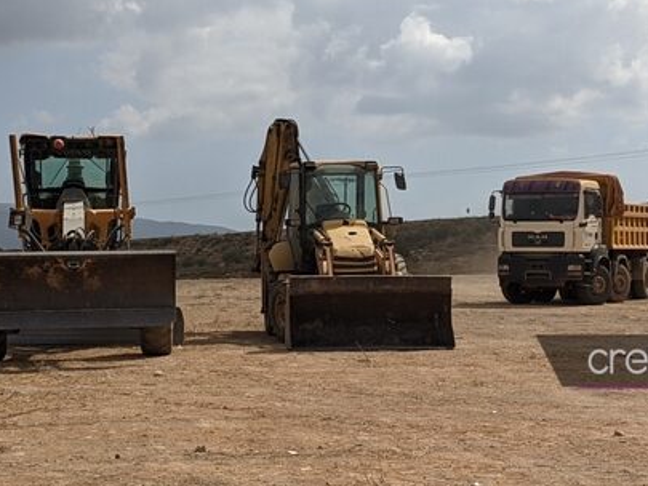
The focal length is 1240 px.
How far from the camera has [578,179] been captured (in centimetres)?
2892

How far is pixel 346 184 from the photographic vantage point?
1934cm

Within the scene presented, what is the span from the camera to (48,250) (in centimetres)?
1765

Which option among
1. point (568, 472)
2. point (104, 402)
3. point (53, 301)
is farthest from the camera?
point (53, 301)

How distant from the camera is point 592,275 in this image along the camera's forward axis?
28.5 meters

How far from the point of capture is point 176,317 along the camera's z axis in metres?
17.1

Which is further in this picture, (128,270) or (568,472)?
(128,270)

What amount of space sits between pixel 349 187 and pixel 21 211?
4.99 m

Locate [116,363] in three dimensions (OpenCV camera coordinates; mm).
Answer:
(-2605, 1514, 15589)

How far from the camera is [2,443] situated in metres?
9.82

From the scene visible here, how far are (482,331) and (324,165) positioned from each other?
424 cm

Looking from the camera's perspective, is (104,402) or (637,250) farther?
(637,250)

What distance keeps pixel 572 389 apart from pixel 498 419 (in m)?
2.37

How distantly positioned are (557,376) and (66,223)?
24.3 feet

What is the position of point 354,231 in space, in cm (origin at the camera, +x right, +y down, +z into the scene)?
(46, -18, 1874)

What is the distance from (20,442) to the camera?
9.89 meters

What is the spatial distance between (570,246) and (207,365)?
1460 centimetres

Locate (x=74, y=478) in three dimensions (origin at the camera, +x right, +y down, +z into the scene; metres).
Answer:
(-1.68, 1.59, 8.39)

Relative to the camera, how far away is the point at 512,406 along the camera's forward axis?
11.9 metres

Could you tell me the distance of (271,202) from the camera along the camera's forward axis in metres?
20.2

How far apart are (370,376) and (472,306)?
15.3 m

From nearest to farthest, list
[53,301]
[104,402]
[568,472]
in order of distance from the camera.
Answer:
[568,472] → [104,402] → [53,301]

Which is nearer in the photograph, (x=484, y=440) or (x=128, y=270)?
(x=484, y=440)
